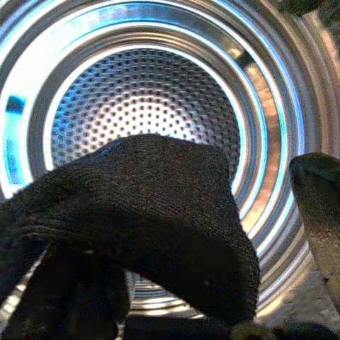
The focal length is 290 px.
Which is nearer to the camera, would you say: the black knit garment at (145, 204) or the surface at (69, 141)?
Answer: black knit garment at (145, 204)
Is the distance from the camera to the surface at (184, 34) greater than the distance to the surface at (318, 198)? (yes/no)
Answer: yes
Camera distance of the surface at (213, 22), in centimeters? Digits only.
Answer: 41.7
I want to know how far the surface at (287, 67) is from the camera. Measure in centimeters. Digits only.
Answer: 41.9
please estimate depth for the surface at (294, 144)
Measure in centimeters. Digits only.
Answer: 44.3
